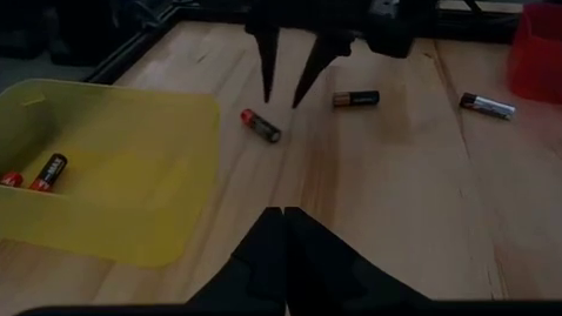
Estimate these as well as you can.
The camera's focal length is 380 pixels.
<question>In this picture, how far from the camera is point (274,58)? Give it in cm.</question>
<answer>Depth: 35.3 cm.</answer>
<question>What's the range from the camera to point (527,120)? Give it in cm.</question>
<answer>Around 40.1 cm.</answer>
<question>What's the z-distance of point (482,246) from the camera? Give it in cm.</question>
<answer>Close to 27.5 cm.</answer>
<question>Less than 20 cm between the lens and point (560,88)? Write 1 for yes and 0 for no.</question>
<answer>0</answer>
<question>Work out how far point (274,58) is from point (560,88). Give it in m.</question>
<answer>Around 0.303 m.</answer>
